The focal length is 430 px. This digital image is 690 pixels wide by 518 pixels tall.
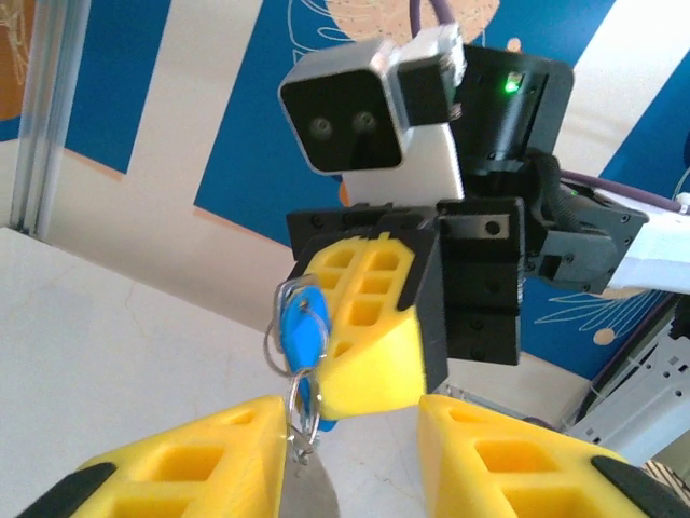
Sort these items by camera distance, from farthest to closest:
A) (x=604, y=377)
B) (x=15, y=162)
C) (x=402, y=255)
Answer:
(x=604, y=377), (x=15, y=162), (x=402, y=255)

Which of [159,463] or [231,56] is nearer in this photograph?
[159,463]

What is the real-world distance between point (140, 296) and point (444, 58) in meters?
0.605

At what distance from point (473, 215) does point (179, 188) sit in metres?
0.591

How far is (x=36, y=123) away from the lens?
604 millimetres

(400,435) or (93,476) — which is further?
(400,435)

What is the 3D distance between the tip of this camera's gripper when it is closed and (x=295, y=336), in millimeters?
27

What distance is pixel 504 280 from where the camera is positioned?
168mm

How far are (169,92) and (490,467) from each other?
665mm

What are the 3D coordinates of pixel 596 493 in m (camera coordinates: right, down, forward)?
(0.033, 0.031, 0.056)

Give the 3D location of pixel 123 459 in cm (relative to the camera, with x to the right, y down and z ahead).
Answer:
(-3.5, 3.1, 6.5)

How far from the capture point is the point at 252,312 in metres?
0.748

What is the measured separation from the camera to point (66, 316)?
534 mm

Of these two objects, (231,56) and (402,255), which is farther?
(231,56)

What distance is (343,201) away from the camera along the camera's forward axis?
0.653 m

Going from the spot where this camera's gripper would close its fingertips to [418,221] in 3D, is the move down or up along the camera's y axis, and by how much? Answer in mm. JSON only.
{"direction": "up", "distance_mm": 49}

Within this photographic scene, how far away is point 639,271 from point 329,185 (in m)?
0.454

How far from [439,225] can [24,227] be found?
2.422ft

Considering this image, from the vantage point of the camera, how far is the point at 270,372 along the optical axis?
0.614 meters

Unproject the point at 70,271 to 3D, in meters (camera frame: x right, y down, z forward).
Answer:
(-0.398, 0.019, 0.608)

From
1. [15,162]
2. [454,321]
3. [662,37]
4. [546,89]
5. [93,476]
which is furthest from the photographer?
[15,162]

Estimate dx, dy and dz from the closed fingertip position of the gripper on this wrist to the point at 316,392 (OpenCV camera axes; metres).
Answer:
(-0.010, 0.003, 0.025)

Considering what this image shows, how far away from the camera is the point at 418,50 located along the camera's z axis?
15.1 cm

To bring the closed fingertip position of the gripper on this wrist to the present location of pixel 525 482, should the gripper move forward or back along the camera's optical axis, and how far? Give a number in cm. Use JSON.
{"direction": "back", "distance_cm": 3.5}

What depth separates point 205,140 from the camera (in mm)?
634

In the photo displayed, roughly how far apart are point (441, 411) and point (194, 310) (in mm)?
632

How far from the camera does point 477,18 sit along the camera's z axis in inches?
22.04
